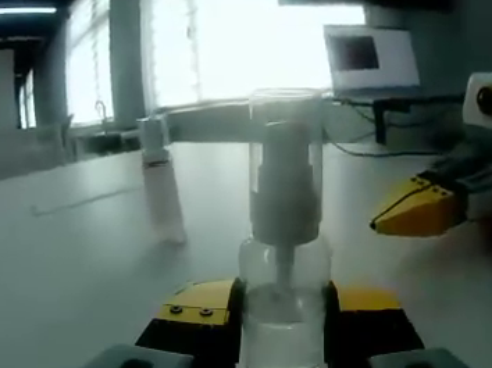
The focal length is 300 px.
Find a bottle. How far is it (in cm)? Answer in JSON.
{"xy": [285, 254], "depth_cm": 8.7}
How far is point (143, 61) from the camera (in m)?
2.172
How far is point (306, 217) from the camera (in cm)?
8.8
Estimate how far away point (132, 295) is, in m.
0.182
